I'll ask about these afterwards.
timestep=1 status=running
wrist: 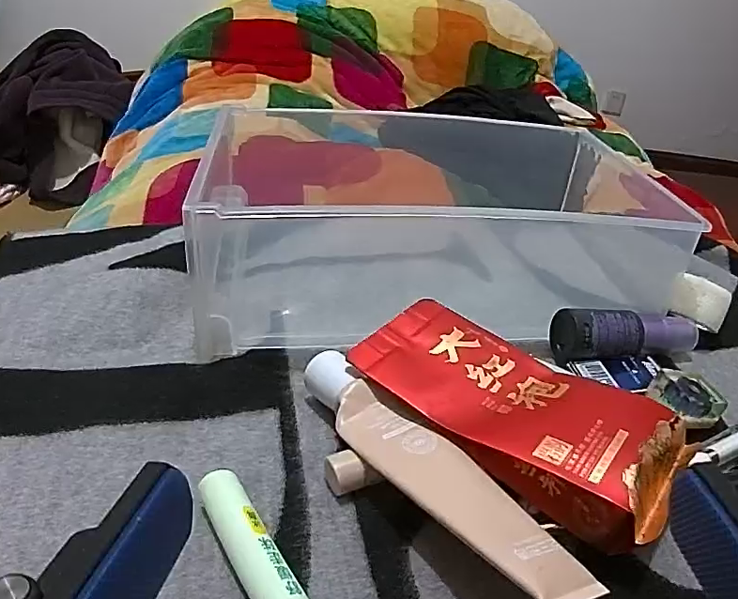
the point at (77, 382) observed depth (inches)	9.2
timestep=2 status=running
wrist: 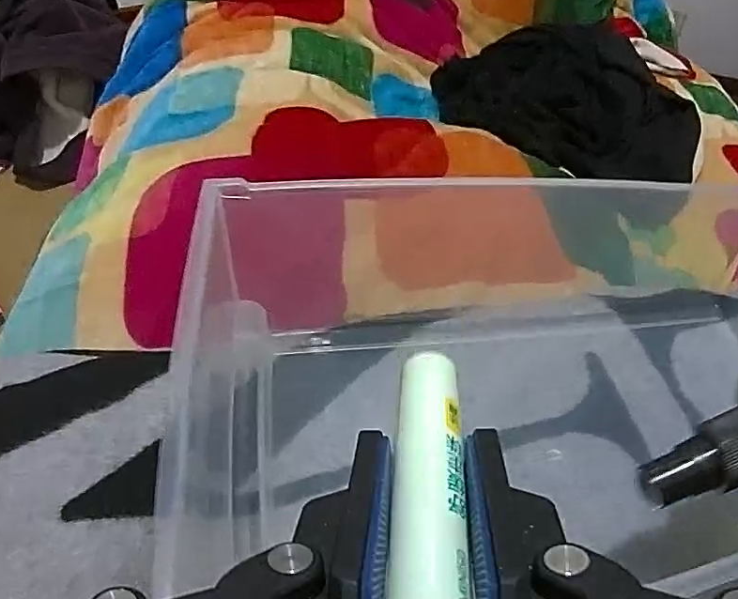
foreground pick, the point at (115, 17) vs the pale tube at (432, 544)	pale tube at (432, 544)
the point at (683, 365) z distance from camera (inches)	9.4
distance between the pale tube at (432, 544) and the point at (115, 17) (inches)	36.9
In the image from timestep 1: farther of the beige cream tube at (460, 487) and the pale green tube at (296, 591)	beige cream tube
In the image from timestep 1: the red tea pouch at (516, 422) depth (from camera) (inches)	7.7
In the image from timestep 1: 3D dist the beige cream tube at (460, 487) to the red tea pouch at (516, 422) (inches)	1.4
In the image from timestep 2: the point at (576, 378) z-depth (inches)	9.2
